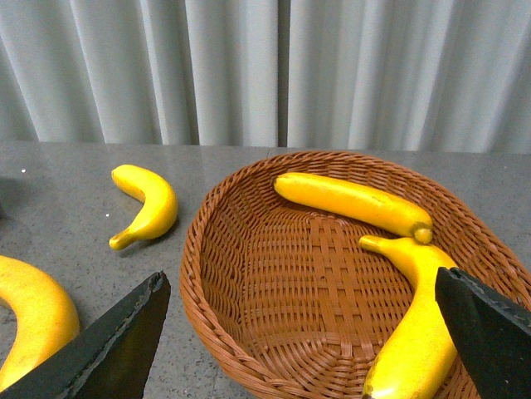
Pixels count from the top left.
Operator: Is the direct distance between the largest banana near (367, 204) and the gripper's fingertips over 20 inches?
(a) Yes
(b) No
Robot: b
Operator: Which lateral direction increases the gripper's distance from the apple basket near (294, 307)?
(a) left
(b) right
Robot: a
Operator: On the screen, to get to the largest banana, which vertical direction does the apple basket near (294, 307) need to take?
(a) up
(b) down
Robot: a
